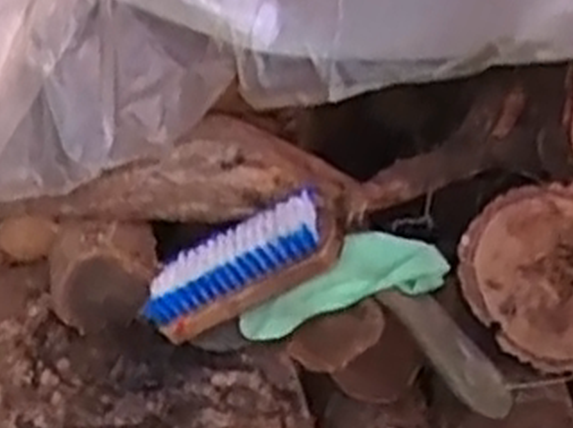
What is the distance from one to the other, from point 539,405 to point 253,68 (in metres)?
0.318

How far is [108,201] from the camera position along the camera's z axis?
0.686 metres

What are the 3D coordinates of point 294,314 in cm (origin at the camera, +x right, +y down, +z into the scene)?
(0.5, 6.2, 64.7)

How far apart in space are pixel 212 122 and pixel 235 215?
6.3 cm

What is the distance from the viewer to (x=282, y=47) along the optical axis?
572mm

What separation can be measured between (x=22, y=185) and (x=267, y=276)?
0.524 ft

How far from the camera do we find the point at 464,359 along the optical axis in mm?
701

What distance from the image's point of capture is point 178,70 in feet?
1.995

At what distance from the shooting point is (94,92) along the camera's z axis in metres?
0.614

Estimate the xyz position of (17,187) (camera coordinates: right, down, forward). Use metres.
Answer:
(-0.163, -0.016, 0.622)

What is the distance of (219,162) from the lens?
0.671 metres

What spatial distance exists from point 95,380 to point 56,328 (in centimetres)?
4.8

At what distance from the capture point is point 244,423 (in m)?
0.680

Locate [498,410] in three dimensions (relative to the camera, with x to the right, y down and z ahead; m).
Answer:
(0.139, 0.130, 0.693)

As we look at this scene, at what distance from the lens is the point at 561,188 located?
0.691 metres

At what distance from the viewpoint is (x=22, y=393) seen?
2.262ft
